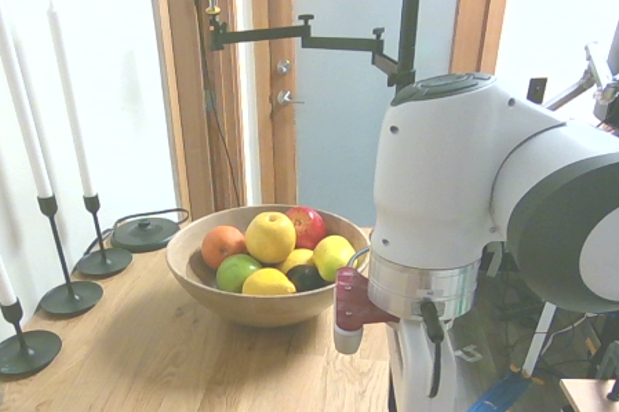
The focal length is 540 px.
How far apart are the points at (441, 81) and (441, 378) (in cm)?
21.2
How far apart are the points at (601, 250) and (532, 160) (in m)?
0.09
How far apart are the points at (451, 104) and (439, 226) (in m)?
0.09
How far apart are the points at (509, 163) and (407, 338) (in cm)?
14.5
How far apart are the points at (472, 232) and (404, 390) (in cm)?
12.9
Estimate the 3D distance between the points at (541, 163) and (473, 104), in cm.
5.8
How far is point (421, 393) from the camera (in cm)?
39.5
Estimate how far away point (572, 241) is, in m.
0.31
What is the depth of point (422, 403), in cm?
39.7
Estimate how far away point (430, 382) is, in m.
0.39
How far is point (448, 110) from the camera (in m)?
0.36
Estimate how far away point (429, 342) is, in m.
0.39
